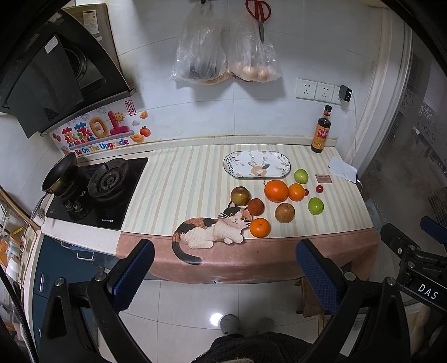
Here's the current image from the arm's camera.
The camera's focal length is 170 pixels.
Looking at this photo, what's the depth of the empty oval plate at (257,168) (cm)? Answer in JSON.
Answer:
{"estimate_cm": 68.0}
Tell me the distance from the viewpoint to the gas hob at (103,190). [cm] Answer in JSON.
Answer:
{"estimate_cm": 64.3}
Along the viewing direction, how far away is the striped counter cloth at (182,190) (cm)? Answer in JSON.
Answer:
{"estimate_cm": 64.2}
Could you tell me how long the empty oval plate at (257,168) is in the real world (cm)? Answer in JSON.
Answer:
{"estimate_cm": 27.3}
